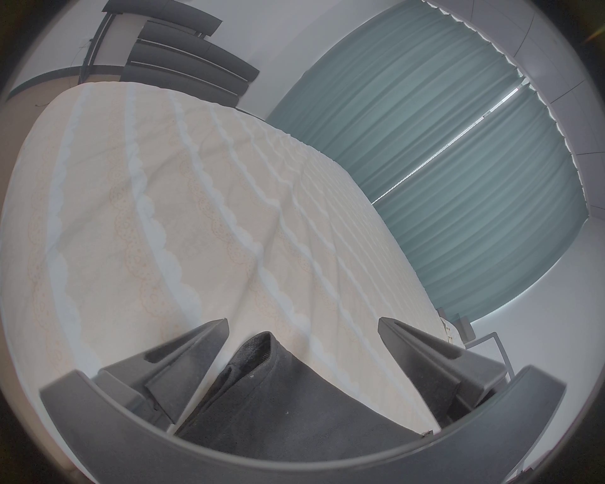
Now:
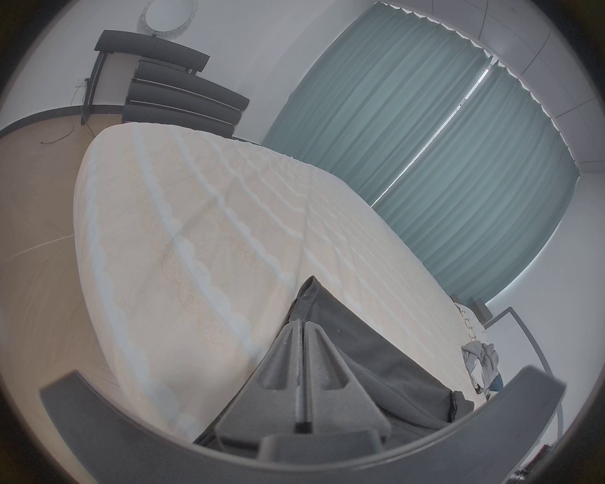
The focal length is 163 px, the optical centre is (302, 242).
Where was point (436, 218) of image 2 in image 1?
[437, 228]
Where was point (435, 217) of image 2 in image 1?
[437, 227]
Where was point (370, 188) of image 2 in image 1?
[374, 184]
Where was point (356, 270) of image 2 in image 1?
[339, 297]
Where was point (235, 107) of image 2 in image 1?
[243, 77]
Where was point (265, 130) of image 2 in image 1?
[271, 106]
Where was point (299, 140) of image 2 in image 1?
[307, 121]
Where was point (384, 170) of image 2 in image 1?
[392, 167]
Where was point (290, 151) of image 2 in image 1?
[295, 131]
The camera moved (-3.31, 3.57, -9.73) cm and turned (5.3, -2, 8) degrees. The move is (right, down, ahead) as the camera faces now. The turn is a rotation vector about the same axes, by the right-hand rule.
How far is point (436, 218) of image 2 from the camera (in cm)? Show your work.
In image 1: (437, 228)
Lens distortion: too large to triangulate
Estimated depth ≈ 128.5 cm
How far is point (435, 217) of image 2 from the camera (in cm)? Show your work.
In image 1: (437, 227)
Lens distortion: too large to triangulate
Estimated depth ≈ 128.5 cm
